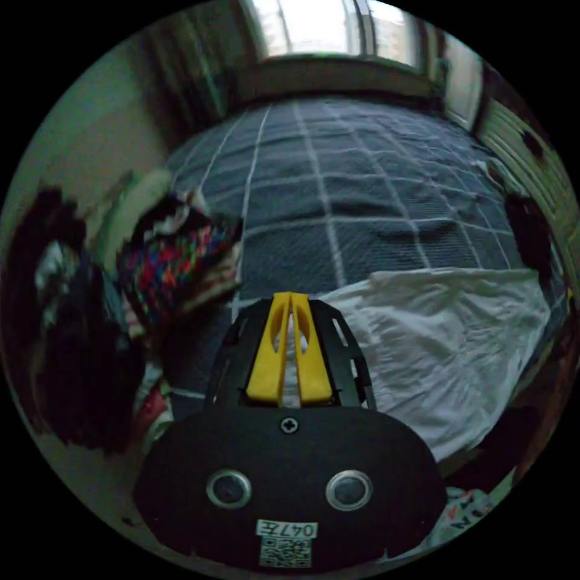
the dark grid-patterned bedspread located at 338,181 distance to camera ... 428 millimeters
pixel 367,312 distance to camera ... 261 millimeters
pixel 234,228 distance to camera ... 387 millimeters
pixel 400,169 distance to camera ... 440 millimeters
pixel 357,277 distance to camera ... 332 millimeters
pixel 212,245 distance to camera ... 315 millimeters
